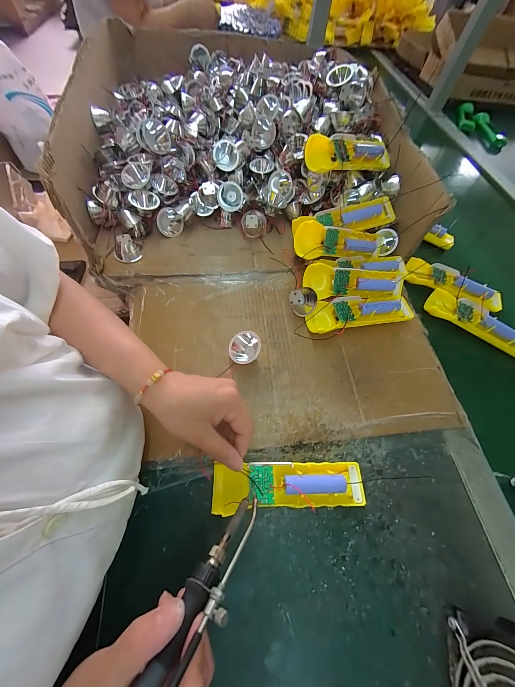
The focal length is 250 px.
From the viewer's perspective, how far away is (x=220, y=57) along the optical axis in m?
0.467

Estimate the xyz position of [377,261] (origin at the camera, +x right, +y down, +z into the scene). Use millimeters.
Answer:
(190, -129, 398)

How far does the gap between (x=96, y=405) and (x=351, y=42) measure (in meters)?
1.239

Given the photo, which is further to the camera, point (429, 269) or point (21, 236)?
point (429, 269)

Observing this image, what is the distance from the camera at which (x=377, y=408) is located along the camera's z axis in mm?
320

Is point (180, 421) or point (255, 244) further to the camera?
point (255, 244)

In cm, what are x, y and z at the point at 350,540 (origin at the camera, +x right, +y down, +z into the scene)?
(9.6, 20.4, 26.3)

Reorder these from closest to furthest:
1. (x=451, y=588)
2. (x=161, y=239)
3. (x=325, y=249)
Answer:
(x=451, y=588)
(x=325, y=249)
(x=161, y=239)

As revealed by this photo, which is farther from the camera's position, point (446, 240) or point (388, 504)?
point (446, 240)

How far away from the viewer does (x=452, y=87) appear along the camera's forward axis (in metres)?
0.637

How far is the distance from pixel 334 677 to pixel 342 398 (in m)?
0.245

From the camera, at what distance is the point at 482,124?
24.15 inches

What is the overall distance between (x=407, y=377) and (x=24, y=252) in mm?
436

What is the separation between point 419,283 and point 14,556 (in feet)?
1.733

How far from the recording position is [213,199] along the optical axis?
0.422 meters

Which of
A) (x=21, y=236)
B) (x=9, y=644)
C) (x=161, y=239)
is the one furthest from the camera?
(x=161, y=239)

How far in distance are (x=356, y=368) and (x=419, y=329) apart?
121mm

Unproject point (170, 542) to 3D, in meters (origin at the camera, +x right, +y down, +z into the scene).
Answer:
(-0.090, 0.205, 0.260)

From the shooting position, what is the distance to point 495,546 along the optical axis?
255 millimetres

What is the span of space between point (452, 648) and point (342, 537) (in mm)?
111

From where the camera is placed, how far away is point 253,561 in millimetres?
252

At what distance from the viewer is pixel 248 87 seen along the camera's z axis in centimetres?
43.5

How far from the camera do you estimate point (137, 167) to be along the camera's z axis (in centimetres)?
36.8
